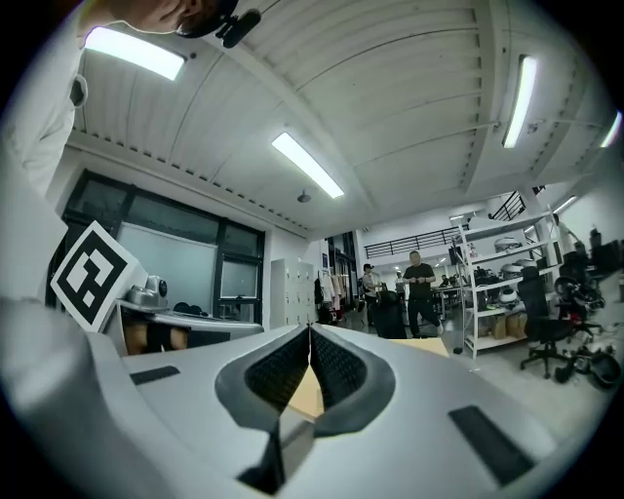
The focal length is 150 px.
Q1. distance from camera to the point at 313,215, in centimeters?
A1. approximately 321.1 centimeters

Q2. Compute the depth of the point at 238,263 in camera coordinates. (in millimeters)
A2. approximately 2643 millimeters

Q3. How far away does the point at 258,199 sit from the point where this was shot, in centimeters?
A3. approximately 253.8 centimeters

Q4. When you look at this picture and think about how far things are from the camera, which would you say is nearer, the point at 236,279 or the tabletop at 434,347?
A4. the tabletop at 434,347

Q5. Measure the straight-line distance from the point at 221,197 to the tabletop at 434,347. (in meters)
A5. approximately 3.124 meters

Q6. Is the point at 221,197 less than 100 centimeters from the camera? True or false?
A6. false

